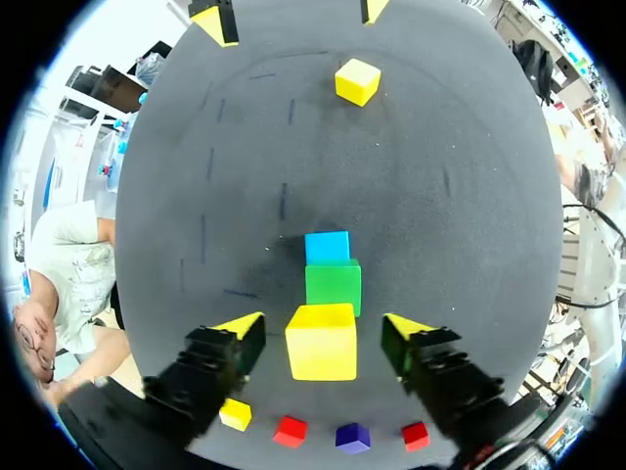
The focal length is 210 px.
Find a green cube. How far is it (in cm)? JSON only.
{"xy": [331, 283], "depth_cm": 11.0}
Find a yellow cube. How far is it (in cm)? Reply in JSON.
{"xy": [320, 333], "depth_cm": 7.7}
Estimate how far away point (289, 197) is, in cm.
17.1
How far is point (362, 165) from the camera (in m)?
0.164
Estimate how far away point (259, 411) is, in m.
0.182
